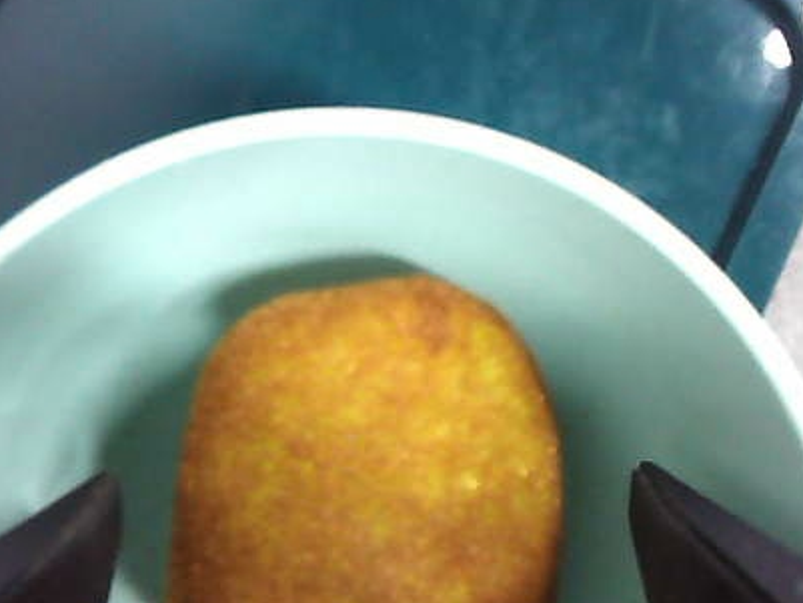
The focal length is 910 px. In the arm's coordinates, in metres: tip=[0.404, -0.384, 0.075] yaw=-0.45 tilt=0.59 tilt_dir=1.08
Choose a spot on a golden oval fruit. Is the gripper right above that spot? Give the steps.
Golden oval fruit: pixel (365, 513)
Spot straight below the gripper: (386, 494)
Offset right in the picture ≈ -0.003 m
Offset up in the picture ≈ -0.003 m
Picture right, in the arm's axes = (cos(yaw), sin(yaw)) = (cos(-0.45), sin(-0.45)) = (0.900, -0.435)
Picture up, in the arm's axes = (-sin(yaw), cos(yaw)) = (0.435, 0.900)
Move = offset right × picture right + offset up × picture up = -0.003 × (0.900, -0.435) + (-0.003) × (0.435, 0.900) = (-0.004, -0.001) m
New position = tip + move = (0.404, -0.384) + (-0.004, -0.001) = (0.400, -0.385) m
Length of the move = √((-0.004)² + (-0.001)²) = 0.004 m
Lined up (within 0.02 m)? 0.004 < 0.02, so yes
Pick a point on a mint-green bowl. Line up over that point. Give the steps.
Mint-green bowl: pixel (23, 377)
Spot straight below the gripper: (386, 494)
Offset right in the picture ≈ -0.050 m
Offset up in the picture ≈ 0.016 m
Picture right, in the arm's axes = (cos(yaw), sin(yaw)) = (cos(-0.45), sin(-0.45)) = (0.900, -0.435)
Picture up, in the arm's axes = (-sin(yaw), cos(yaw)) = (0.435, 0.900)
Move = offset right × picture right + offset up × picture up = -0.050 × (0.900, -0.435) + 0.016 × (0.435, 0.900) = (-0.038, 0.036) m
New position = tip + move = (0.404, -0.384) + (-0.038, 0.036) = (0.366, -0.348) m
Length of the move = √((-0.038)² + 0.036²) = 0.052 m
Lined up already (within 0.02 m)? 0.052 ≥ 0.02, so no
